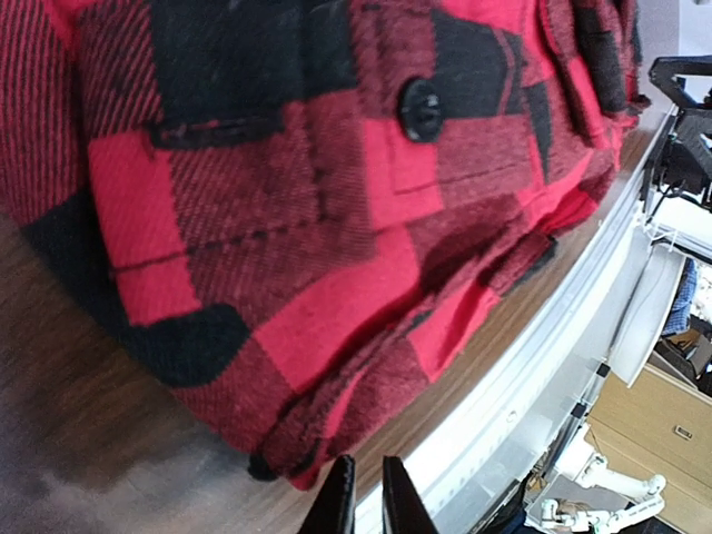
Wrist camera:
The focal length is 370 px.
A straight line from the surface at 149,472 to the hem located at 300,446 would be 4 cm long.
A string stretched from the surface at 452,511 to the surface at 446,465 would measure 11 cm.
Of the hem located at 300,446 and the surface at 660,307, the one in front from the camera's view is the hem located at 300,446.
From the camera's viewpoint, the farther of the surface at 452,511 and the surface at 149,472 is the surface at 452,511.
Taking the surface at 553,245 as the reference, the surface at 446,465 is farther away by 8 cm.
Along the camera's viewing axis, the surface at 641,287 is 60 cm out.
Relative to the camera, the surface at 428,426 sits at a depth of 16 cm.
